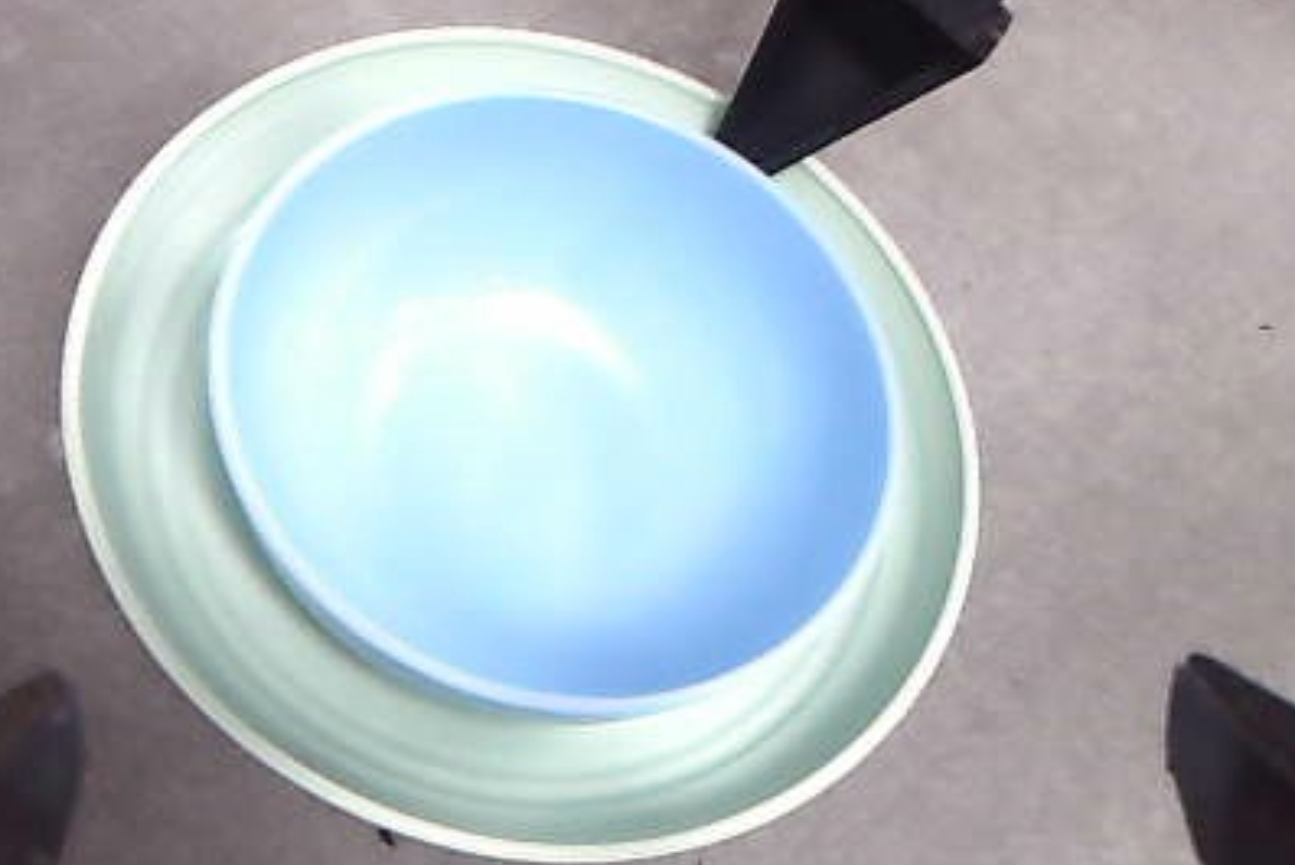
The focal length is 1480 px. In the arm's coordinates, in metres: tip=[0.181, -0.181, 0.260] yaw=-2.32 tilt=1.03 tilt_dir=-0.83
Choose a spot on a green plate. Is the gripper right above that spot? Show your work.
Green plate: at (523, 788)
Spot straight below the gripper: below the image
Error right in the image ≈ -0.003 m
Error up in the image ≈ 0.060 m
Image right, in the arm's axes = (cos(yaw), sin(yaw)) = (cos(-2.32), sin(-2.32)) = (-0.681, -0.732)
Image up, in the arm's axes = (-sin(yaw), cos(yaw)) = (0.732, -0.681)
Move = error right × image right + error up × image up = -0.003 × (-0.681, -0.732) + 0.060 × (0.732, -0.681) = (0.046, -0.039) m
New position = tip + move = (0.181, -0.181) + (0.046, -0.039) = (0.227, -0.220) m
Length of the move = √(0.046² + (-0.039)²) = 0.060 m
Lined up (within 0.02 m)? 0.060 ≥ 0.02, so no
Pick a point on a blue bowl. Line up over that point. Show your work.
Blue bowl: at (552, 383)
Spot straight below the gripper: below the image
Error right in the image ≈ 0.001 m
Error up in the image ≈ 0.162 m
Image right, in the arm's axes = (cos(yaw), sin(yaw)) = (cos(-2.32), sin(-2.32)) = (-0.681, -0.732)
Image up, in the arm's axes = (-sin(yaw), cos(yaw)) = (0.732, -0.681)
Move = error right × image right + error up × image up = 0.001 × (-0.681, -0.732) + 0.162 × (0.732, -0.681) = (0.118, -0.111) m
New position = tip + move = (0.181, -0.181) + (0.118, -0.111) = (0.299, -0.292) m
Length of the move = √(0.118² + (-0.111)²) = 0.162 m
Lined up before moving (within 0.02 m)? 0.162 ≥ 0.02, so no
